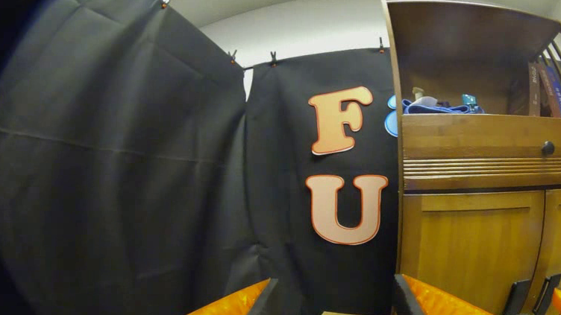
<question>What's the camera's distance to the spot at 389,141?
A: 1636 mm
B: 1164 mm
C: 589 mm
D: 828 mm</question>
<answer>D</answer>
<question>What distance is the spot at 369,45 from the camera at?
A: 1042 mm
B: 2022 mm</question>
<answer>A</answer>
<question>Please report how much more distance separates the camera from the spot at 331,51 than from the spot at 134,210.
A: 823 mm
B: 551 mm
C: 1228 mm</question>
<answer>B</answer>
<question>If I'm looking through this camera, how far away is the spot at 344,10?
A: 367 mm
B: 2024 mm
C: 1146 mm
D: 649 mm</question>
<answer>B</answer>
